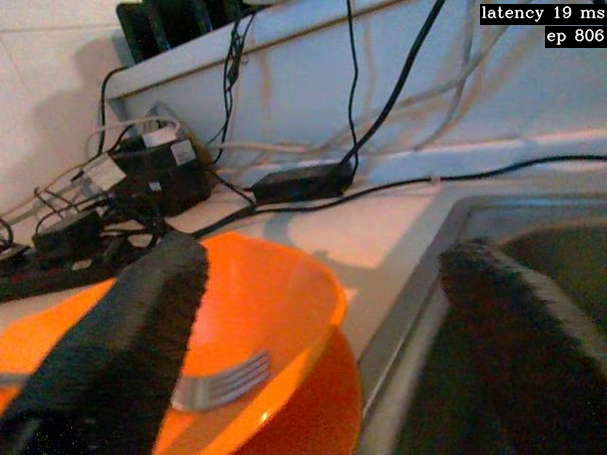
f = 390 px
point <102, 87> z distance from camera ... 71 cm
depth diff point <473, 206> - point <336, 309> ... 19 cm
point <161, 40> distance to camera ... 63 cm
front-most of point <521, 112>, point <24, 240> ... Point <521, 112>
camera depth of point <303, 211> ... 46 cm
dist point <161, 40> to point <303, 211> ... 41 cm
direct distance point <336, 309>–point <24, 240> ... 62 cm
